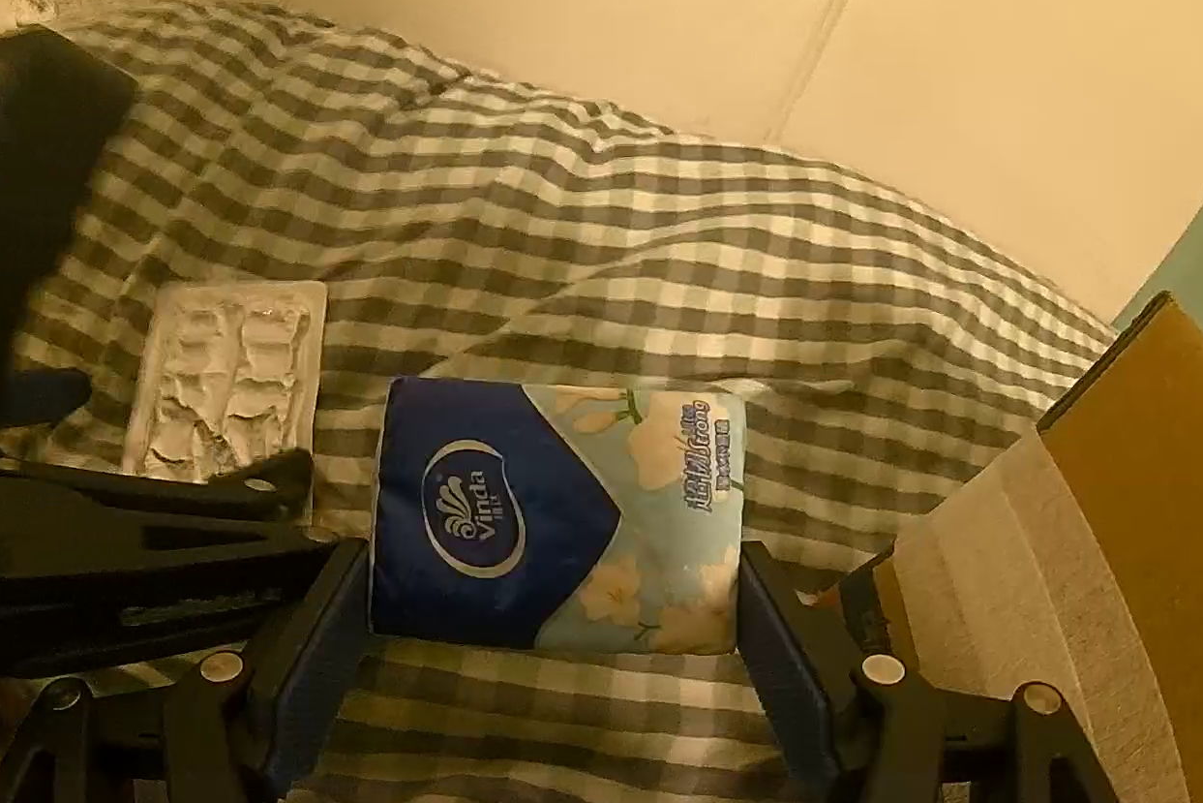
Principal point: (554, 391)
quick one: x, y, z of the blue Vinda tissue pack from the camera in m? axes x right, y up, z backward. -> -0.002, -0.022, -0.101
